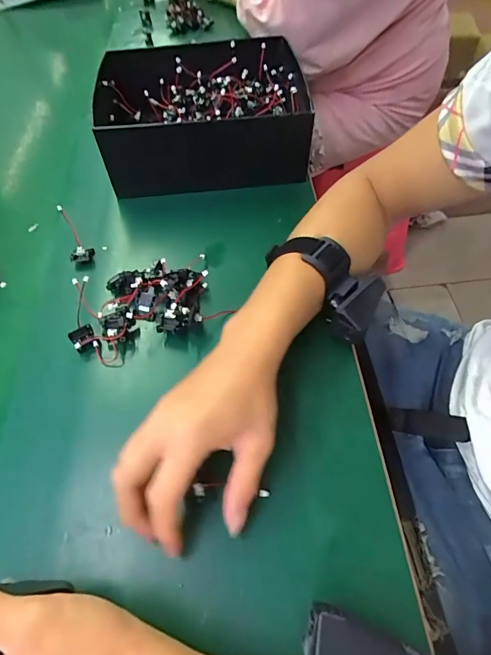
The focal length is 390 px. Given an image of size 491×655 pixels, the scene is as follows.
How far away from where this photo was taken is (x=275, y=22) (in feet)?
1.976

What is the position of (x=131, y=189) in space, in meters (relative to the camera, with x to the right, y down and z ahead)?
(-0.136, -0.164, 0.458)

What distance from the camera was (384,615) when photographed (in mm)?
238

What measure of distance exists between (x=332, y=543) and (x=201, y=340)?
7.71 inches

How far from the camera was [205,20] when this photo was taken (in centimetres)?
71.4

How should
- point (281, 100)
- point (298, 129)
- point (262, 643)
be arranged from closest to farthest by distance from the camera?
point (262, 643) → point (298, 129) → point (281, 100)

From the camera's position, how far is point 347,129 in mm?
805

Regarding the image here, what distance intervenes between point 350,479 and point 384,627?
0.097m

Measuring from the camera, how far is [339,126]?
798 millimetres

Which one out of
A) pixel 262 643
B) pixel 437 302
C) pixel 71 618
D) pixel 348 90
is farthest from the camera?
pixel 437 302

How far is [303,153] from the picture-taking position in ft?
1.455

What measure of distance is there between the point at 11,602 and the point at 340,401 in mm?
257

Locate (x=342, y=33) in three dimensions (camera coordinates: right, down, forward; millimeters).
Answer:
(163, -494, 650)

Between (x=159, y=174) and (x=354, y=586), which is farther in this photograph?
(x=159, y=174)

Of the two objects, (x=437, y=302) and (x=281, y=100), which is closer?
(x=281, y=100)

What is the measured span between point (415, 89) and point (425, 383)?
0.683m

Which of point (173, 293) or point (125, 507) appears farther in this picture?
point (173, 293)

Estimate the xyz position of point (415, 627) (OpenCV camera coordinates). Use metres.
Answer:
(0.103, 0.182, 0.235)

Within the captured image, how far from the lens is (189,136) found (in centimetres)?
40.3

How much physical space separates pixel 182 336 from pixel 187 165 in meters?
0.207

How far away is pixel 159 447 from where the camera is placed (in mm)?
243

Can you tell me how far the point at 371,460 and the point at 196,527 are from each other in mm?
151

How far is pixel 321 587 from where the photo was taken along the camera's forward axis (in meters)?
0.247
